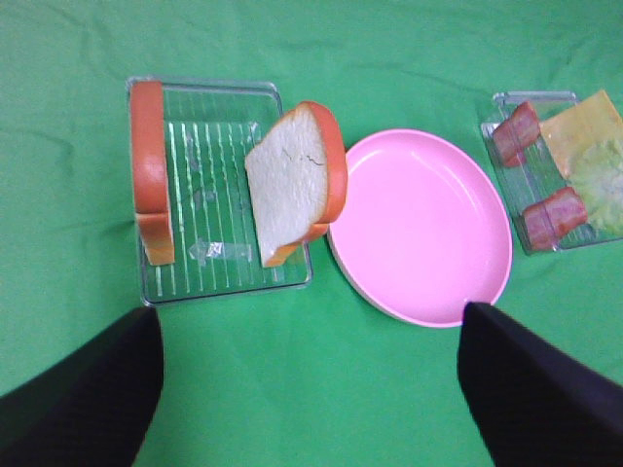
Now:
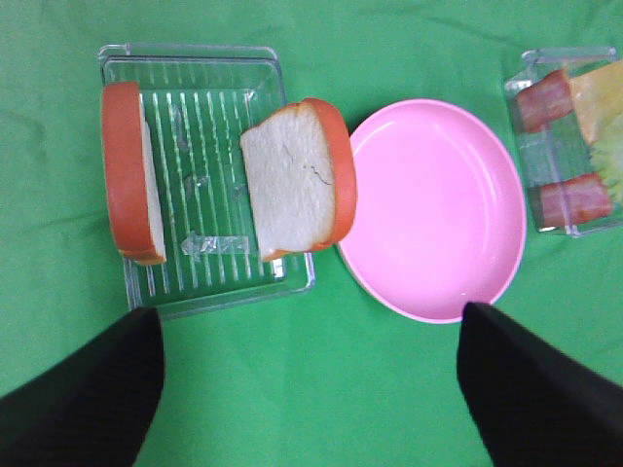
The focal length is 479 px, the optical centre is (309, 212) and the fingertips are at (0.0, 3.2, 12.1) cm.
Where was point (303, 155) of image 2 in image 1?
[300, 149]
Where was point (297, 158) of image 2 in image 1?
[294, 154]
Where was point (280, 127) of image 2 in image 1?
[280, 135]
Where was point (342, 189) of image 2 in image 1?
[334, 168]
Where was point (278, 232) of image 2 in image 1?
[279, 230]
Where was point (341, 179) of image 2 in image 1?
[333, 159]
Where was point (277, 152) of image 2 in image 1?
[277, 158]
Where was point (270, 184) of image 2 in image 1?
[271, 190]
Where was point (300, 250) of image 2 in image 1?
[298, 238]
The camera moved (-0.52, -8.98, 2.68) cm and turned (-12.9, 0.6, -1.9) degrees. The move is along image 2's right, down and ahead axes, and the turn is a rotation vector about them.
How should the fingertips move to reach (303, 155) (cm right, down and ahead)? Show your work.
In image 1: (300, 149)
Lens distortion: small
With the camera's turn undone = (300, 149) rotated by (12.9, -0.6, 1.9) degrees = (298, 34)
Parallax in y = 34 - 155 = -121 px
Pixels from centre = 34 - 212 = -178 px
Depth = (focal length * move down - pixels from centre * move ahead) / parallax = (479 * (-8.98) - (-178) * 2.68) / (-121) = (-4301.42 - (-477.04)) / (-121) = -3824.38 / (-121) = 31.6 cm
Right of the camera = (x - centre x) * depth / focal length = (303 - 309) * 31.6 / 479 = -0.4 cm
Down from the camera = (y - centre y) * depth / focal length = (155 - 212) * 31.6 / 479 = -3.8 cm
From the fingertips = (right, down, depth) - fingertips = (-0.4, -3.8, 31.6) - (0.0, 3.2, 12.1) = (-0.4, -7.0, 19.5) cm
Between the fingers? no
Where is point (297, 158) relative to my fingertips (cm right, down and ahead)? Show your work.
In image 1: (294, 154)
Lens distortion: small
With the camera's turn undone = (294, 154) rotated by (12.9, -0.6, 1.9) degrees = (292, 39)
Parallax in y = 39 - 158 = -119 px
Pixels from centre = 39 - 212 = -173 px
Depth = (focal length * move down - pixels from centre * move ahead) / parallax = (479 * (-8.98) - (-173) * 2.68) / (-119) = (-4301.42 - (-463.64)) / (-119) = -3837.78 / (-119) = 32.3 cm
Right of the camera = (x - centre x) * depth / focal length = (297 - 309) * 32.3 / 479 = -0.8 cm
Down from the camera = (y - centre y) * depth / focal length = (158 - 212) * 32.3 / 479 = -3.6 cm
From the fingertips = (right, down, depth) - fingertips = (-0.8, -3.6, 32.3) - (0.0, 3.2, 12.1) = (-0.8, -6.8, 20.2) cm
Between the fingers? no
